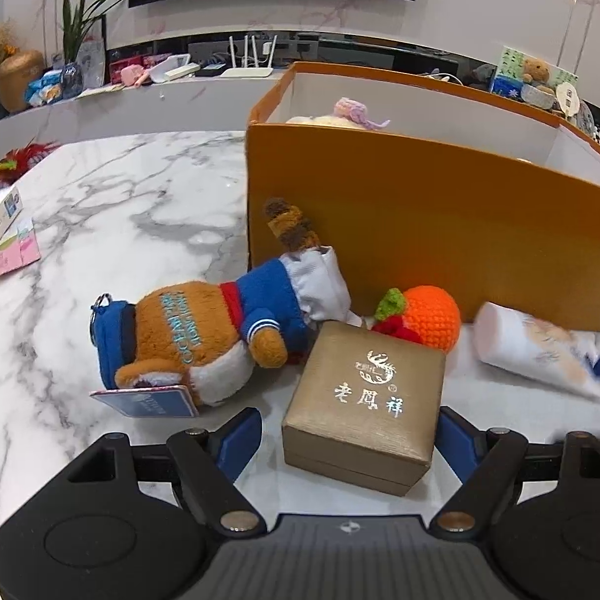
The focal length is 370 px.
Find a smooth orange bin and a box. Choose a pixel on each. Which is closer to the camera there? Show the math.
Smooth orange bin: at (562, 236), depth ≈ 18.4 cm
Box: at (359, 420), depth ≈ 13.7 cm
Compare the depths: 13.7 < 18.4
Closer to the camera: box
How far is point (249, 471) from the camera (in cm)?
15.5
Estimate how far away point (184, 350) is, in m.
0.14
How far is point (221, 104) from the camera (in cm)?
117.0
